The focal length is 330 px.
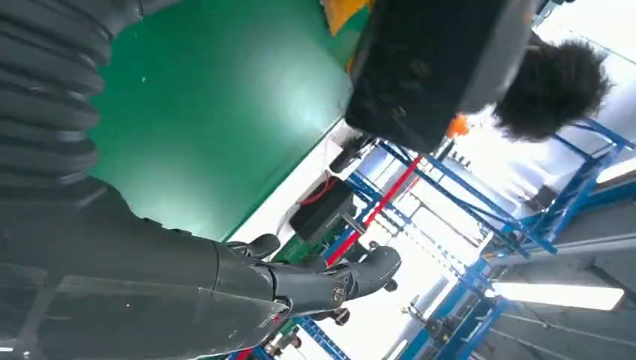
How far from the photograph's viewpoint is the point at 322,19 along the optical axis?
569 mm

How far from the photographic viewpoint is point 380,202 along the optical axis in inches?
96.96

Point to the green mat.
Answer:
[226,112]
